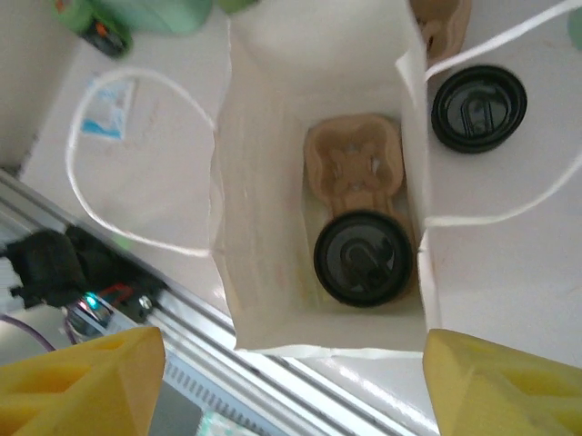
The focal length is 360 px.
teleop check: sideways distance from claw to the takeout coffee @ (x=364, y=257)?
Right by 62mm.

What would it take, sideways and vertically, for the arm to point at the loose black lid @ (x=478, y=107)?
Right by 205mm and up by 5mm.

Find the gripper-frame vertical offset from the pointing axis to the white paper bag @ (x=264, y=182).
Down by 37mm.

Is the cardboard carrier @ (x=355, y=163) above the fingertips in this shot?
Yes.

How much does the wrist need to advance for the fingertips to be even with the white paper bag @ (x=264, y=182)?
216mm.

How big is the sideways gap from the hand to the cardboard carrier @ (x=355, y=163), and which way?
Right by 77mm.

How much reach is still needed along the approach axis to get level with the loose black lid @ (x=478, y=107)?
339mm.

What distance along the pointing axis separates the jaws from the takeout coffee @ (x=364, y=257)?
195mm.

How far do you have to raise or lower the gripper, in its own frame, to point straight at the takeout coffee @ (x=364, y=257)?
Down by 99mm.

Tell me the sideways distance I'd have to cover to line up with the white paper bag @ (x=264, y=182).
Left by 25mm.

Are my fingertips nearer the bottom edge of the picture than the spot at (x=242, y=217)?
Yes.

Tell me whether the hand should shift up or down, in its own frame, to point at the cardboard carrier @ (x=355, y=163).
Down.

